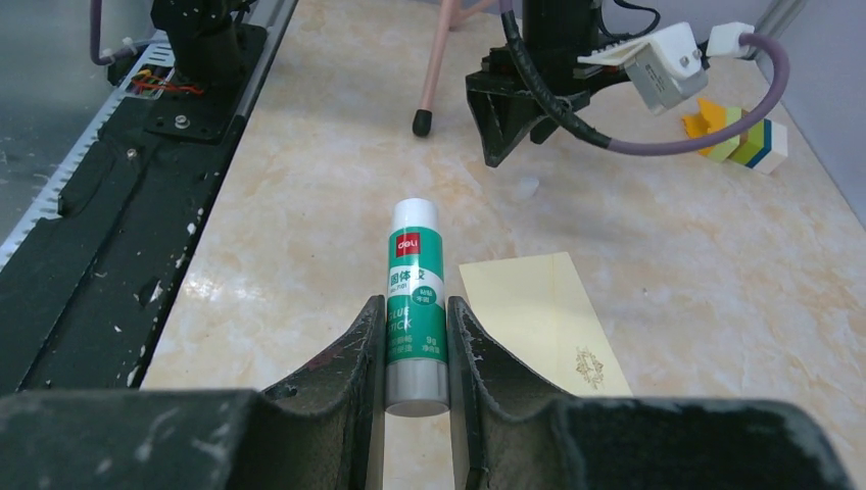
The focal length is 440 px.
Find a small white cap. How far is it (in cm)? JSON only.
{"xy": [416, 213], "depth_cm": 15.5}
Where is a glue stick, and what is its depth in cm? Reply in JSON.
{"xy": [416, 372], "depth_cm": 12.2}
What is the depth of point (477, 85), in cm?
34.2
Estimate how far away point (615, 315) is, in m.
0.39
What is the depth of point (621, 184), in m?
0.48
